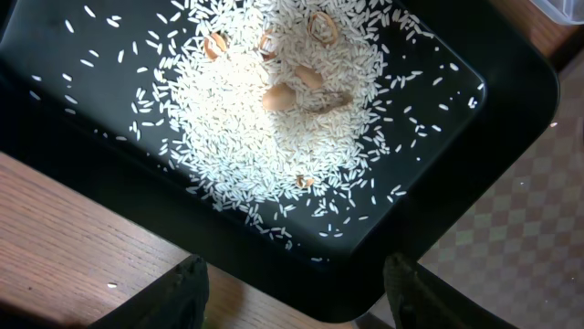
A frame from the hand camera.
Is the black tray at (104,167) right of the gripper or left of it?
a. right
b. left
b.
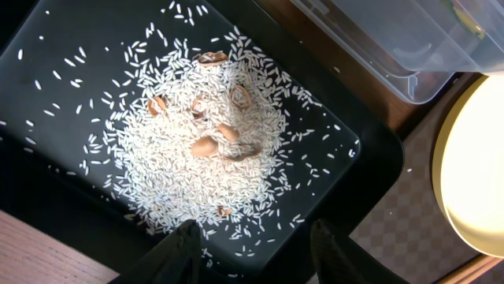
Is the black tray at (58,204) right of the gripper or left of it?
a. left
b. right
a.
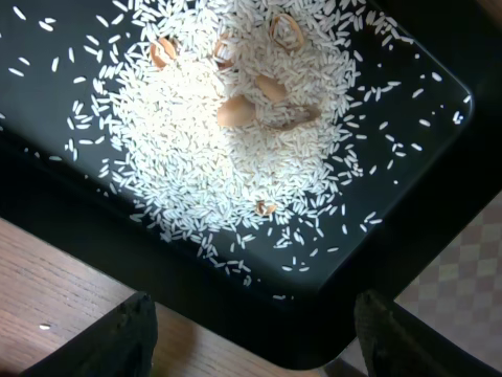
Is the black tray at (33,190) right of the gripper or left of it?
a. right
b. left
b.
